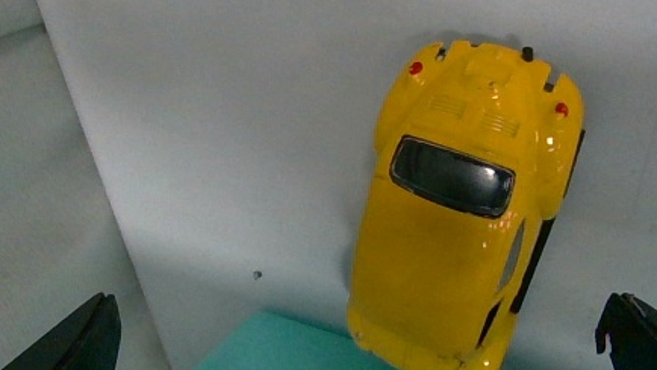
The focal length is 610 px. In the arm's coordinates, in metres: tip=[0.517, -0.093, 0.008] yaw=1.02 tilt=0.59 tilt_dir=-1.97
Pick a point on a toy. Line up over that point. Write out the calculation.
Toy: at (482, 123)
Spot straight below the gripper: (445, 179)
Gap right in the picture ≈ 0.003 m
Gap up in the picture ≈ 0.011 m
Picture right, in the arm's axes = (cos(yaw), sin(yaw)) = (cos(1.02), sin(1.02)) = (0.523, 0.852)
Picture up, in the arm's axes = (-sin(yaw), cos(yaw)) = (-0.852, 0.523)
Move = gap right × picture right + gap up × picture up = 0.003 × (0.523, 0.852) + 0.011 × (-0.852, 0.523) = (-0.008, 0.008) m
Target = tip + move = (0.517, -0.093) + (-0.008, 0.008) = (0.509, -0.085) m
Length of the move = √((-0.008)² + 0.008²) = 0.011 m
Lined up already (within 0.02 m)? 0.011 < 0.02, so yes
